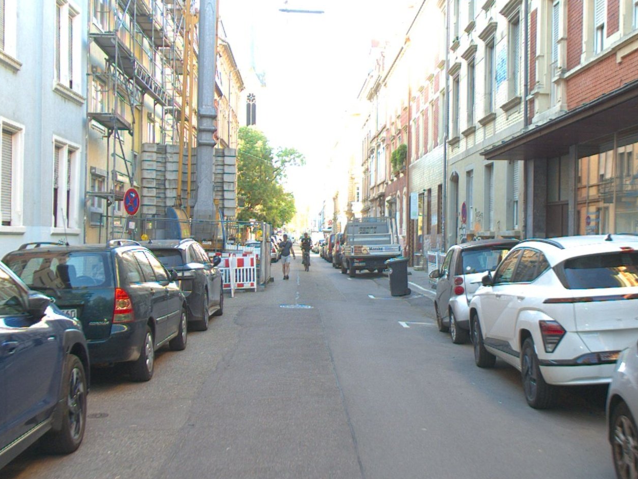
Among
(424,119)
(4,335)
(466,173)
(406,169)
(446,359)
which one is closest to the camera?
(4,335)

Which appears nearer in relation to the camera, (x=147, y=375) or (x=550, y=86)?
(x=147, y=375)

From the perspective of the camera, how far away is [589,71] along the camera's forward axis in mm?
17069

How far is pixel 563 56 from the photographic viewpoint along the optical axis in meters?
18.4

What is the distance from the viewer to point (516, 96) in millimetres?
22303

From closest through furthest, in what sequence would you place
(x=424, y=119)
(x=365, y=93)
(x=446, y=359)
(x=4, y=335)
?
(x=4, y=335)
(x=446, y=359)
(x=424, y=119)
(x=365, y=93)

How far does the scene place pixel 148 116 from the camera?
32.4 meters

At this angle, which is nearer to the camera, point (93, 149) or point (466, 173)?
point (93, 149)

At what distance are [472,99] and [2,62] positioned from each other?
17399 mm

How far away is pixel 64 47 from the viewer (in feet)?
68.7

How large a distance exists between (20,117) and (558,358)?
14.0 meters

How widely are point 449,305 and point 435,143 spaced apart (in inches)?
941

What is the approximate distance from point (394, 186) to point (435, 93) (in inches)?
625

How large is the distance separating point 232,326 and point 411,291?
10.6m

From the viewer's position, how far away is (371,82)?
70.5 m

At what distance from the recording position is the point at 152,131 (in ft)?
110

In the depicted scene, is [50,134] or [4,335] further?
[50,134]

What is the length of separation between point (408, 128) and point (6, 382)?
42.1m

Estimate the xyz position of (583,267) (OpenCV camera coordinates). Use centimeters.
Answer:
(248, 25, 764)

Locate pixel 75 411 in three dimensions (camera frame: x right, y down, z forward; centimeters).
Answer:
(-177, 120, 612)

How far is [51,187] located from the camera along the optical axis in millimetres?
19715

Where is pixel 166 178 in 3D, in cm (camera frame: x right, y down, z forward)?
(-516, -196, 2835)

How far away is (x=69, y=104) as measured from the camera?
2103 cm
